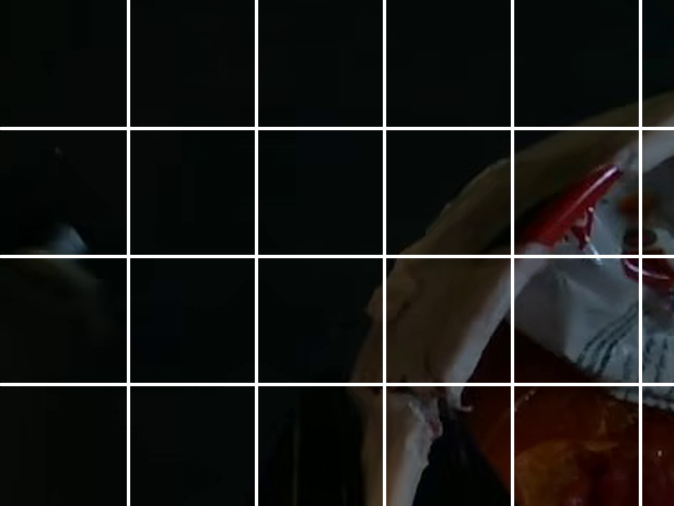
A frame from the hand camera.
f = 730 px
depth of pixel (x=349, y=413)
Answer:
80 mm
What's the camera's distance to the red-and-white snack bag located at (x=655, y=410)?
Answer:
139 mm
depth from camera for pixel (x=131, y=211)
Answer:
662 mm
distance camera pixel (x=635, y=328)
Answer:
118 mm
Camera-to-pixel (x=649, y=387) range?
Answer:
125 mm
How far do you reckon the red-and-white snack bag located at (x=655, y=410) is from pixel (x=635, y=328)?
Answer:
30 mm
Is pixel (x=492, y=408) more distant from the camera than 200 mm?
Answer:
no
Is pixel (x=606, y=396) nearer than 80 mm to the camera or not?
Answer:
no
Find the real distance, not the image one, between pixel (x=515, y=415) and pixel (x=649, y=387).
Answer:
23 mm
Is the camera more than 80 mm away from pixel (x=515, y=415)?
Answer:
yes
